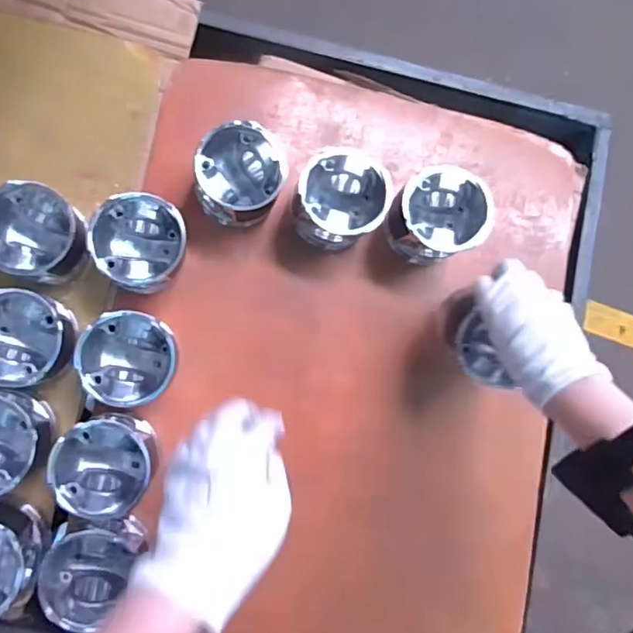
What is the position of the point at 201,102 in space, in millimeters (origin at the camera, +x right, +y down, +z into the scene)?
(-139, -257, 653)

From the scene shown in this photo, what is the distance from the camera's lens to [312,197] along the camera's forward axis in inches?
24.99

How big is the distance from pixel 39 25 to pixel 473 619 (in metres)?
0.850

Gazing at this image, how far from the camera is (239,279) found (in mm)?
636

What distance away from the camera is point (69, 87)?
0.631 meters

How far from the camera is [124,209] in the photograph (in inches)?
21.69

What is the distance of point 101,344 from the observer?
57.0 centimetres

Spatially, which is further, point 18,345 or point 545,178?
point 545,178

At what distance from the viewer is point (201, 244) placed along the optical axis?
632 millimetres

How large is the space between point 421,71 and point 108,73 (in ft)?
1.260

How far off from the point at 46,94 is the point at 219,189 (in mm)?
257

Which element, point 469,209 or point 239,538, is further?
point 469,209

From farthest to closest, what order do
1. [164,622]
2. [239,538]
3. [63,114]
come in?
[63,114], [239,538], [164,622]

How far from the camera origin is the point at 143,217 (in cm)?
55.7

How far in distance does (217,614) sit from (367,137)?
1.759ft

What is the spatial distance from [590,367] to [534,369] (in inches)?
1.70

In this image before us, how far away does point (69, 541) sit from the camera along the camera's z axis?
536mm

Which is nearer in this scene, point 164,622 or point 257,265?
point 164,622

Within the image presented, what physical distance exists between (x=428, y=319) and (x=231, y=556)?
1.301 feet

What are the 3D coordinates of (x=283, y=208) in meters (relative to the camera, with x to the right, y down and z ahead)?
(-0.041, -0.128, 0.649)

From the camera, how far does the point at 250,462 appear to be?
417 mm

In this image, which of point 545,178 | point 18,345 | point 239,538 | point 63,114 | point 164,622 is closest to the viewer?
point 164,622

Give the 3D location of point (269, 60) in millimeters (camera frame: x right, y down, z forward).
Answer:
(-60, -313, 671)
